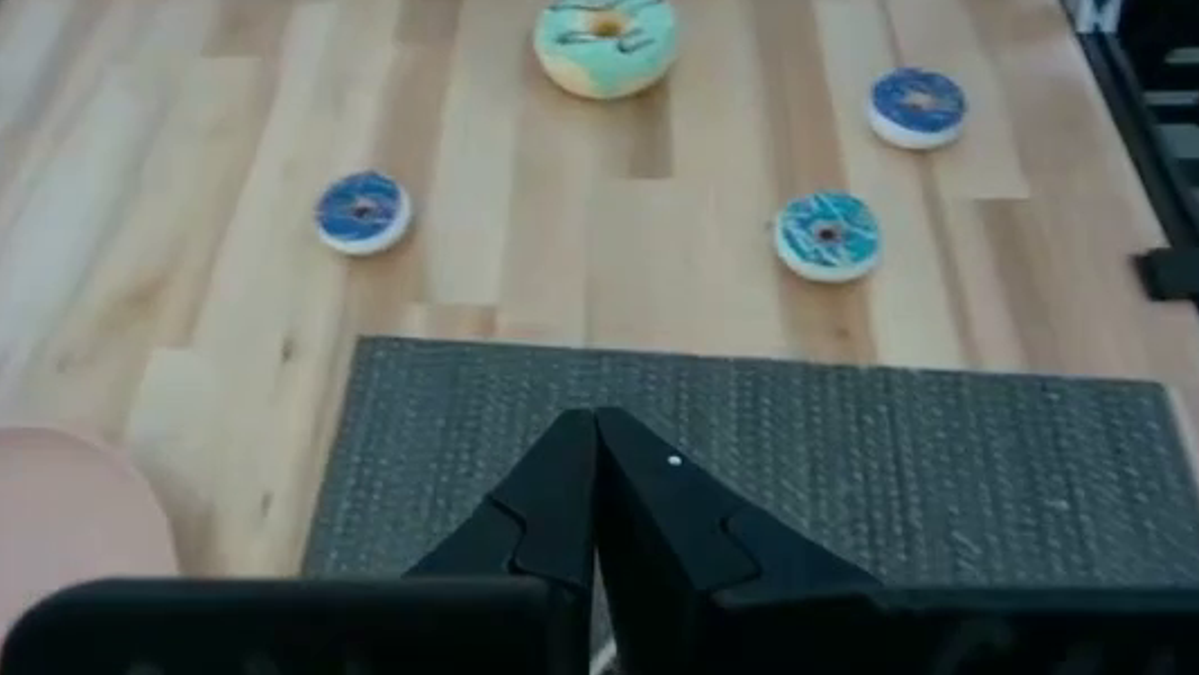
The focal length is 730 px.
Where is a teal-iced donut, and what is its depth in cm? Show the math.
Location: (603, 41)
Edge pixels: (534, 38), (675, 38)
Apparent size = 675 - 534 = 141 px
Real size ~ 8.0 cm
Distance from the camera = focal length * real size / apparent size = 730 * 8.0 / 141 = 41.4 cm
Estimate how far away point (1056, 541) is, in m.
0.282
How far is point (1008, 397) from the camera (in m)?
0.312
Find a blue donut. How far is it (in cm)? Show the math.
Location: (918, 97)
Edge pixels: (871, 100), (966, 100)
Apparent size = 966 - 871 = 95 px
Real size ~ 4.7 cm
Distance from the camera = focal length * real size / apparent size = 730 * 4.7 / 95 = 36.1 cm
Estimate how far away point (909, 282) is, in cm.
34.5
